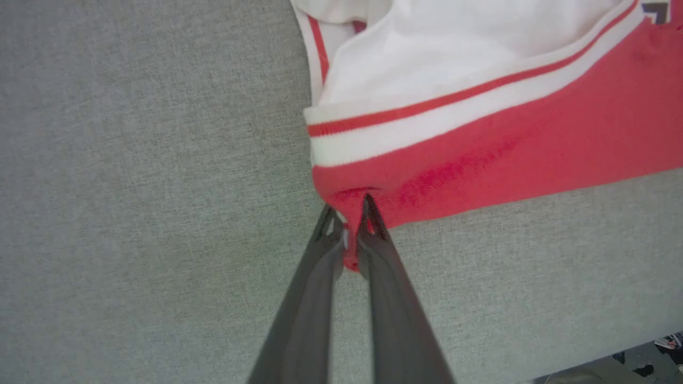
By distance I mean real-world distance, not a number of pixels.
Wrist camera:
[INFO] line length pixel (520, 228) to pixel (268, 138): 0.14 m
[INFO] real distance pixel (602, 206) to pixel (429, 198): 0.09 m
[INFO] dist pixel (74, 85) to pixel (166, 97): 0.05 m
